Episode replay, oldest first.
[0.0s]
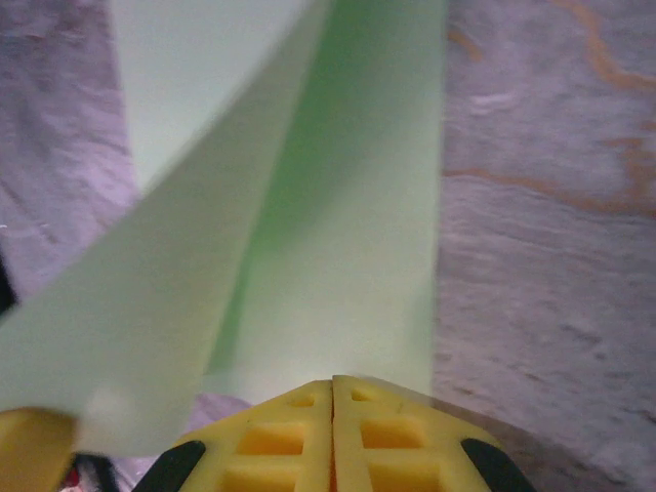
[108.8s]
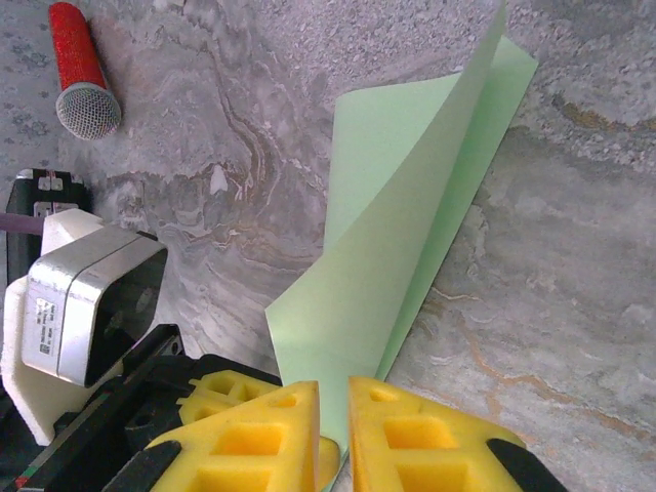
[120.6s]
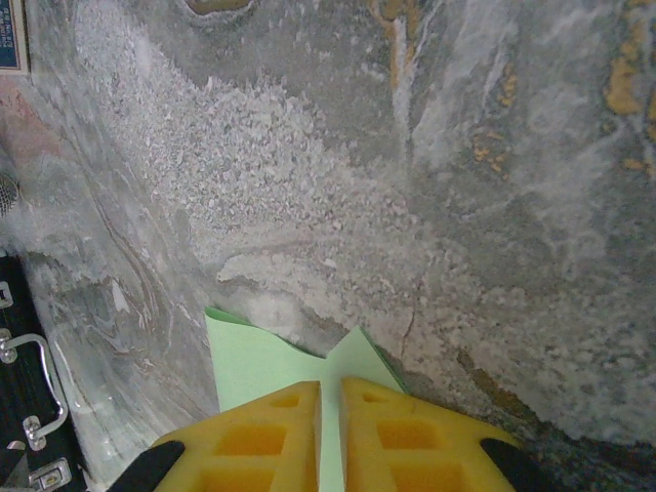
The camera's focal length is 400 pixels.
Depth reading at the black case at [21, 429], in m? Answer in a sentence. From the viewpoint of this photo, the black case at [21, 429] is 0.40 metres away.
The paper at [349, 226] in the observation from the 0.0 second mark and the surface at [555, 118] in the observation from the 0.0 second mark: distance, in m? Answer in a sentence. Between the paper at [349, 226] in the observation from the 0.0 second mark and the surface at [555, 118] in the observation from the 0.0 second mark, the distance is 0.04 metres.
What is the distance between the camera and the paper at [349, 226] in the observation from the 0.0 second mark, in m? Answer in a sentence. By my estimate, the paper at [349, 226] in the observation from the 0.0 second mark is 0.09 metres from the camera.
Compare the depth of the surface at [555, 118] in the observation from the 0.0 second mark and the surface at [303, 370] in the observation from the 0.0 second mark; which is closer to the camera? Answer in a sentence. Of the surface at [555, 118] in the observation from the 0.0 second mark and the surface at [303, 370] in the observation from the 0.0 second mark, the camera is closer to the surface at [555, 118] in the observation from the 0.0 second mark.
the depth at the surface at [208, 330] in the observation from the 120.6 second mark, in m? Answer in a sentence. The surface at [208, 330] in the observation from the 120.6 second mark is at a depth of 0.14 metres.
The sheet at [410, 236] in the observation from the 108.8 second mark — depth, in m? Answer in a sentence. The sheet at [410, 236] in the observation from the 108.8 second mark appears at a camera distance of 0.13 metres.
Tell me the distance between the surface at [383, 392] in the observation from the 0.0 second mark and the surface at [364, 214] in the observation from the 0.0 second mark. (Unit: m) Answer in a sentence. The surface at [383, 392] in the observation from the 0.0 second mark and the surface at [364, 214] in the observation from the 0.0 second mark sit about 0.04 metres from each other.
